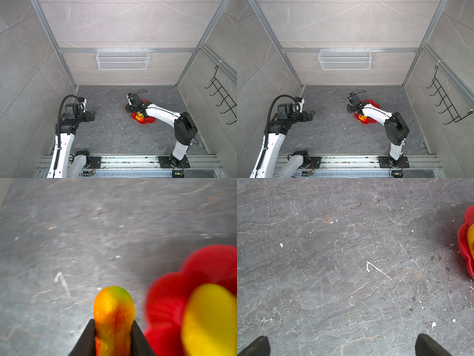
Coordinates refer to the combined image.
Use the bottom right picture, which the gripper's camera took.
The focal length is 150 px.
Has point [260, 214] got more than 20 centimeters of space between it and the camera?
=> yes
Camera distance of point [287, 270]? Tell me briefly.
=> 32 centimeters, roughly.
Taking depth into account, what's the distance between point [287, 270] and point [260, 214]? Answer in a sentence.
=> It comes to 15 centimeters.
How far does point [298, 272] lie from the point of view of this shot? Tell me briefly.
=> Roughly 33 centimeters from the viewpoint.
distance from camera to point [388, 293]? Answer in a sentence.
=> It's roughly 35 centimeters from the lens.
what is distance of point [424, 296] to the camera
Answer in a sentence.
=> Point [424, 296] sits about 37 centimeters away.
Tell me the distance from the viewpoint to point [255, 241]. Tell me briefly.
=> Close to 33 centimeters.
